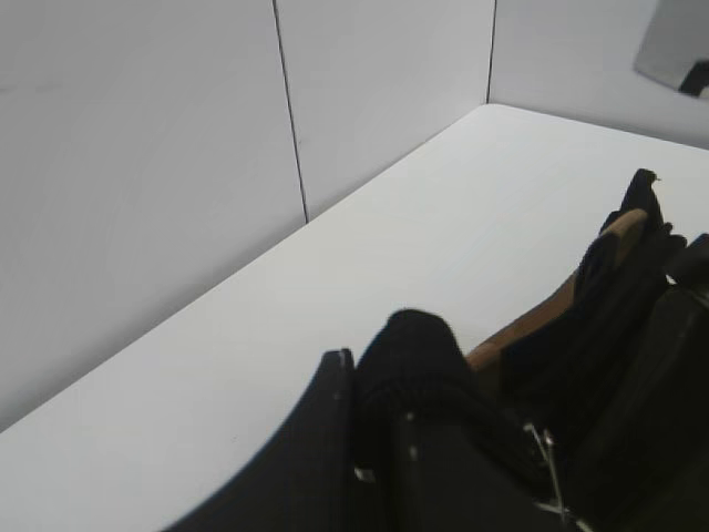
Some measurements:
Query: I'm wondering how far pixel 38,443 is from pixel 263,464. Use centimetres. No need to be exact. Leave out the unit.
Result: 39
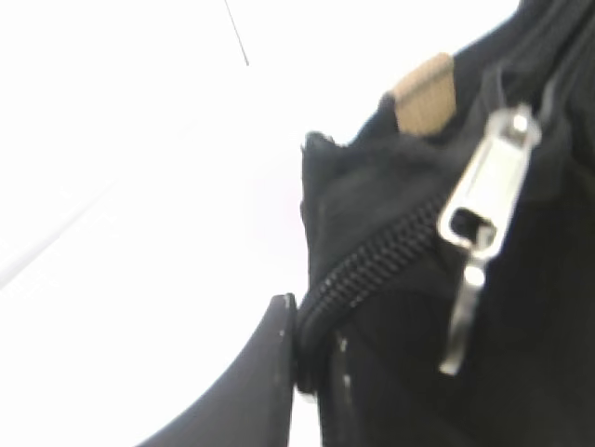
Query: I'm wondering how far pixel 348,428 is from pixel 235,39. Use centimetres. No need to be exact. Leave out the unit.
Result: 47
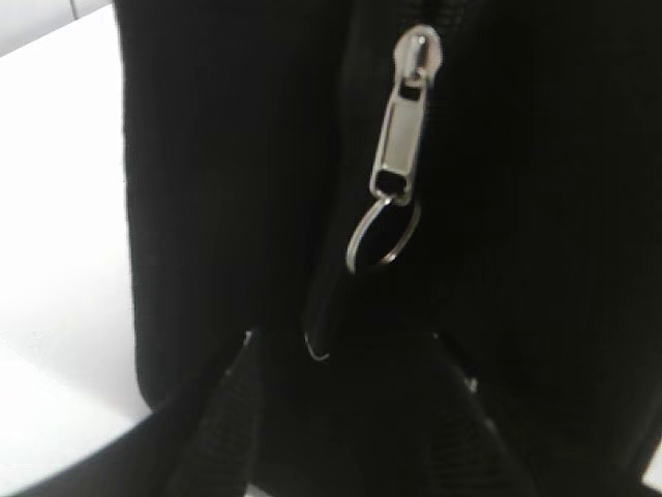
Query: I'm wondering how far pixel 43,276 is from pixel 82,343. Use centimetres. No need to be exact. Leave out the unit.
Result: 5
